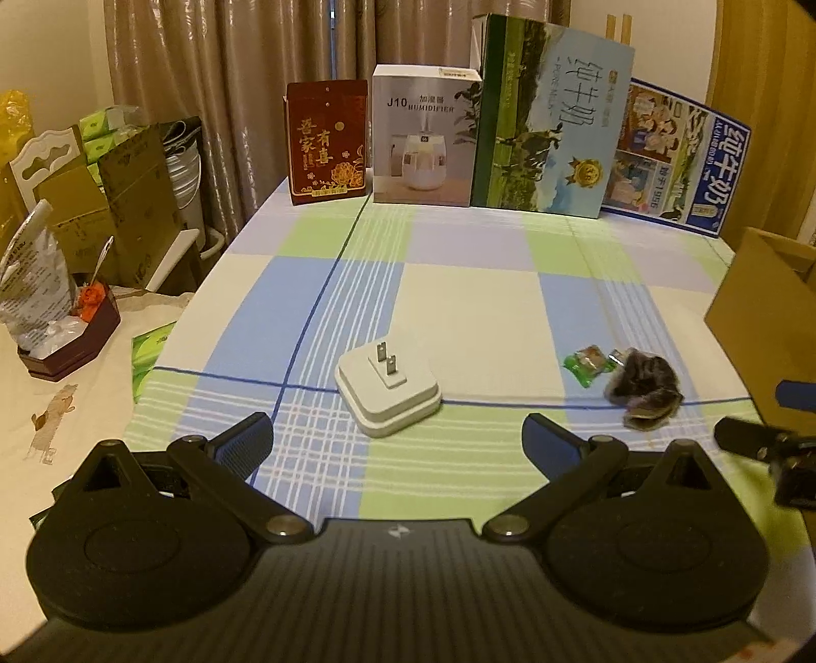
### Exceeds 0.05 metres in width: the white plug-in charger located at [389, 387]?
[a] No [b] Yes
b

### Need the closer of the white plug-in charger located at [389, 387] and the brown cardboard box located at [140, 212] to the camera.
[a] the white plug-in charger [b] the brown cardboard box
a

